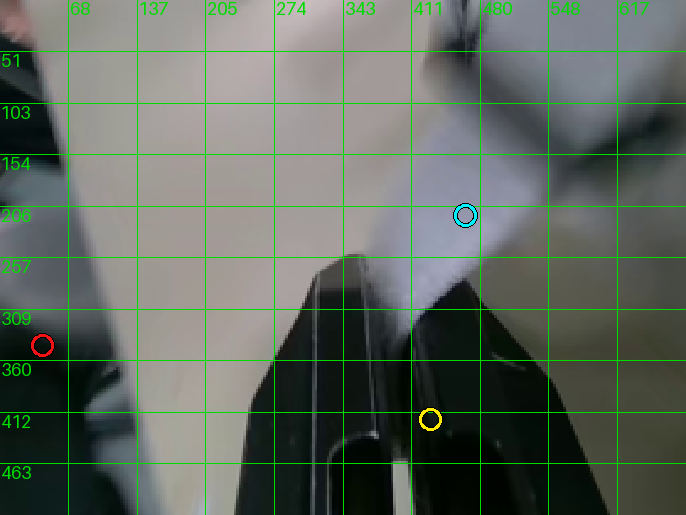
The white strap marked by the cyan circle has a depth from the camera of 6.9 centimetres.
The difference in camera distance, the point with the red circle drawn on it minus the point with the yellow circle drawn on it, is 23.9 centimetres.
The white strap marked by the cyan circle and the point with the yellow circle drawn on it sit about 2.2 centimetres from each other.
